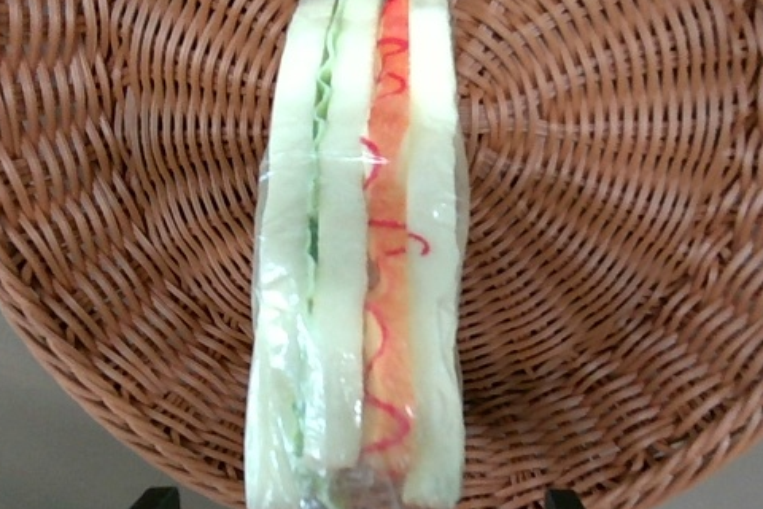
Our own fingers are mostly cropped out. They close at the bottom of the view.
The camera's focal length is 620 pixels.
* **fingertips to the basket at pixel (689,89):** 167 mm
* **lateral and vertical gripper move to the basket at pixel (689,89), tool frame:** right: 105 mm, up: 114 mm
